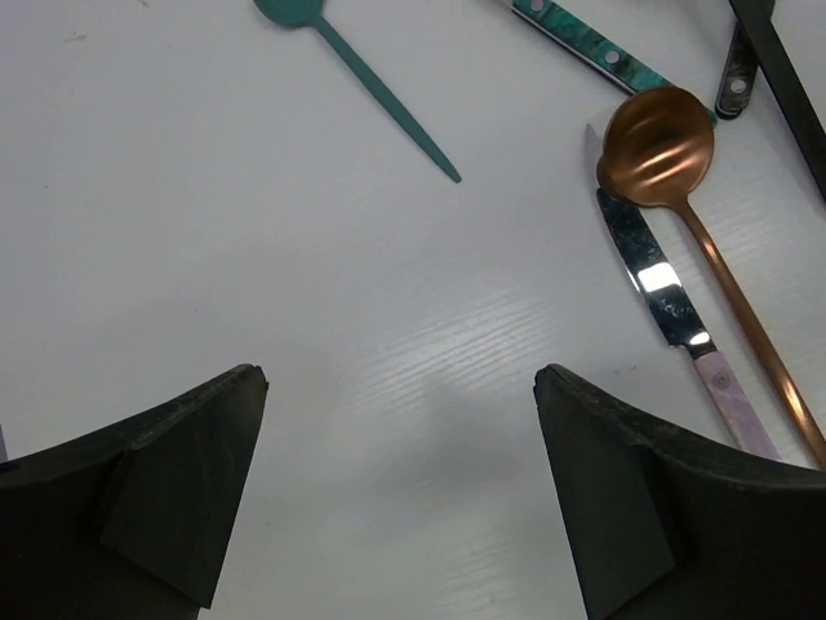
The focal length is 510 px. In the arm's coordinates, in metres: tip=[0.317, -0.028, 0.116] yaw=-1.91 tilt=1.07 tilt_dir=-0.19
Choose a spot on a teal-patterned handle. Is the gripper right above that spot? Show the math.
Teal-patterned handle: pixel (563, 26)
Going straight down, the gripper lands at: (460, 383)
Offset right in the image ≈ 0.058 m
Offset up in the image ≈ 0.170 m
Image right, in the arm's axes = (cos(yaw), sin(yaw)) = (cos(-1.91), sin(-1.91)) = (-0.333, -0.943)
Image up, in the arm's axes = (-sin(yaw), cos(yaw)) = (0.943, -0.333)
Move = offset right × image right + offset up × image up = 0.058 × (-0.333, -0.943) + 0.170 × (0.943, -0.333) = (0.141, -0.111) m
Goal = tip + move = (0.317, -0.028) + (0.141, -0.111) = (0.458, -0.139) m
Distance to move = √(0.141² + (-0.111)²) = 0.179 m
Lined up (within 0.02 m)? 0.179 ≥ 0.02, so no
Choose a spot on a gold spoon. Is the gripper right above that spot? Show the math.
Gold spoon: pixel (658, 149)
Going straight down, the gripper lands at: (460, 383)
Offset right in the image ≈ 0.094 m
Offset up in the image ≈ 0.098 m
Image right, in the arm's axes = (cos(yaw), sin(yaw)) = (cos(-1.91), sin(-1.91)) = (-0.333, -0.943)
Image up, in the arm's axes = (-sin(yaw), cos(yaw)) = (0.943, -0.333)
Move = offset right × image right + offset up × image up = 0.094 × (-0.333, -0.943) + 0.098 × (0.943, -0.333) = (0.061, -0.121) m
Goal = tip + move = (0.317, -0.028) + (0.061, -0.121) = (0.378, -0.149) m
Distance to move = √(0.061² + (-0.121)²) = 0.136 m
Lined up (within 0.02 m)? 0.136 ≥ 0.02, so no
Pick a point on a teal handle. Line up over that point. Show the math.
Teal handle: pixel (368, 78)
Going straight down, the gripper lands at: (460, 383)
Offset right in the image ≈ -0.045 m
Offset up in the image ≈ 0.166 m
Image right, in the arm's axes = (cos(yaw), sin(yaw)) = (cos(-1.91), sin(-1.91)) = (-0.333, -0.943)
Image up, in the arm's axes = (-sin(yaw), cos(yaw)) = (0.943, -0.333)
Move = offset right × image right + offset up × image up = -0.045 × (-0.333, -0.943) + 0.166 × (0.943, -0.333) = (0.172, -0.013) m
Goal = tip + move = (0.317, -0.028) + (0.172, -0.013) = (0.489, -0.041) m
Distance to move = √(0.172² + (-0.013)²) = 0.172 m
Lined up to begin with (within 0.02 m)? 0.172 ≥ 0.02, so no
